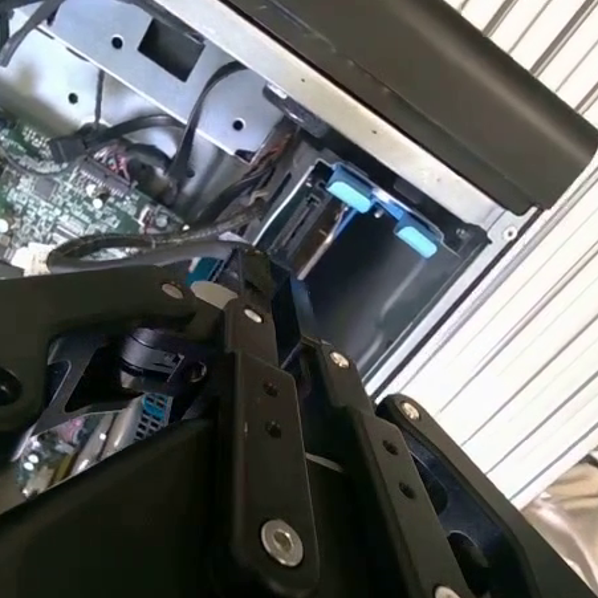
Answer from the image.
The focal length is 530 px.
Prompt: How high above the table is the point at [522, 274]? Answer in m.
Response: Relative to the table, the height of the point at [522, 274] is 0.000 metres.

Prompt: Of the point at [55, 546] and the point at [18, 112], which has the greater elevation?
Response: Of the point at [55, 546] and the point at [18, 112], the point at [55, 546] is higher.

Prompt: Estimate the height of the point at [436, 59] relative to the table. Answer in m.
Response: Relative to the table, the height of the point at [436, 59] is 0.165 metres.

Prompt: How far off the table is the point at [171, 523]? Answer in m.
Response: Measured up from the table, the point at [171, 523] is at 0.292 metres.

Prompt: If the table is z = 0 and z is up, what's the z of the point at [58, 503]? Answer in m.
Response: Relative to the table, the height of the point at [58, 503] is 0.294 metres.

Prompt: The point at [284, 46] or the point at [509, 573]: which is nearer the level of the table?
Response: Of the point at [284, 46] and the point at [509, 573], the point at [284, 46] is lower.

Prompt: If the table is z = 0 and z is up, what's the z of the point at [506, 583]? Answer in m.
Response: Relative to the table, the height of the point at [506, 583] is 0.284 metres.

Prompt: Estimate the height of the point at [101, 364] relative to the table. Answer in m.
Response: The point at [101, 364] is 0.252 metres above the table.

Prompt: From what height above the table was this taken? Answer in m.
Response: The lens's height over the table is 0.341 metres.

